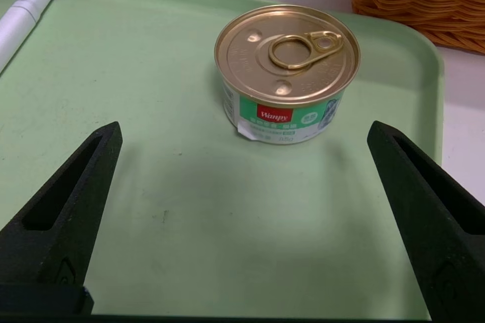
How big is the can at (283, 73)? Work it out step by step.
Real size: about 6.5 cm
Edge pixels: (222, 85), (359, 60)
Apparent size = sqrt((359 - 222)^2 + (85 - 60)^2) = 139 px
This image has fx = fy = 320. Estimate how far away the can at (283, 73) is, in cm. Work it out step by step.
Depth = focal length * real size / apparent size = 320 * 6.5 / 139 = 15.0 cm
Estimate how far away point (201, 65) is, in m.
0.206
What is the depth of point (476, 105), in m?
0.174
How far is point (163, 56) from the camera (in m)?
0.212
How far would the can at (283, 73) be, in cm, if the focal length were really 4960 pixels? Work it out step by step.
Depth = focal length * real size / apparent size = 4960 * 6.5 / 139 = 231.9 cm
